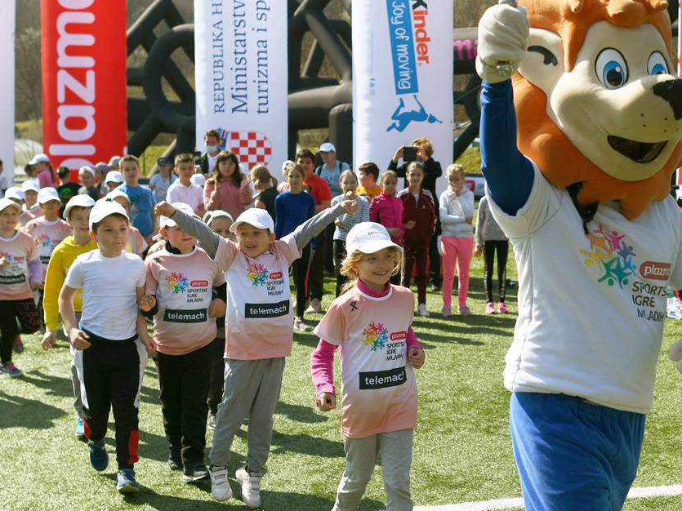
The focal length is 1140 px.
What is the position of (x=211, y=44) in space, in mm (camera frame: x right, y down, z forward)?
(-1900, -3145, 17422)

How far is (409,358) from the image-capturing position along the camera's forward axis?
5190mm

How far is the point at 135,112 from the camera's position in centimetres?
2503

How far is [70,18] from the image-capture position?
19.2 metres

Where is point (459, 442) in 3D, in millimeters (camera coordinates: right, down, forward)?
(740, 1171, 7087)

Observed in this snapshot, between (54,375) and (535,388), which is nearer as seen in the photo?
(535,388)

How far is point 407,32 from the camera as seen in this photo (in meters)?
15.4

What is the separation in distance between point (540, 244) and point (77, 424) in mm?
4980

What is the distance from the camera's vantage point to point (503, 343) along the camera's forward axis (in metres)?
10.4

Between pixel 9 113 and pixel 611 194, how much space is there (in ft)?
60.4

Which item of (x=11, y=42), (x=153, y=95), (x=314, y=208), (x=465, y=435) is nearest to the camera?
(x=465, y=435)

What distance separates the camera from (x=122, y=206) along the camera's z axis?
6706 mm

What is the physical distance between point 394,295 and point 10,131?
1664cm

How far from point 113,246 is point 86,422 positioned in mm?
1014

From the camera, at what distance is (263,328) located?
20.0 ft

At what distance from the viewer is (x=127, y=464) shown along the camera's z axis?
6.27 meters

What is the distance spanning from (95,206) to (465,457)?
284cm

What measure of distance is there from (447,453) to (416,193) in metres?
5.03

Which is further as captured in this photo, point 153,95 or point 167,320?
point 153,95

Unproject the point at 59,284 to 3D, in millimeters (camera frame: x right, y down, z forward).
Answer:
(-1785, 188, 7527)

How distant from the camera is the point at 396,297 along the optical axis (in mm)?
5221

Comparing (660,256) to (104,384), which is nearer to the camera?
(660,256)

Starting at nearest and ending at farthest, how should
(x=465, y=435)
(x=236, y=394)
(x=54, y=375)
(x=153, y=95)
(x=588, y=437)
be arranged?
(x=588, y=437), (x=236, y=394), (x=465, y=435), (x=54, y=375), (x=153, y=95)
